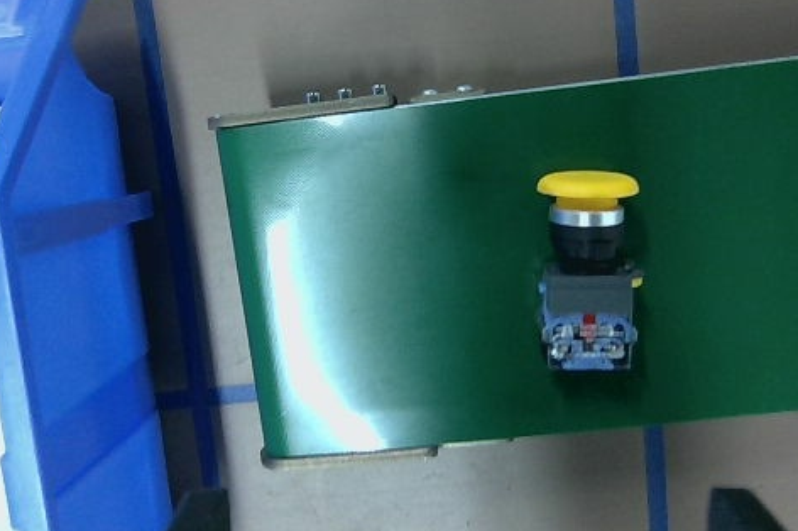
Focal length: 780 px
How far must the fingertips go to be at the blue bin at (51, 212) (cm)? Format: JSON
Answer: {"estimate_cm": 22.9}
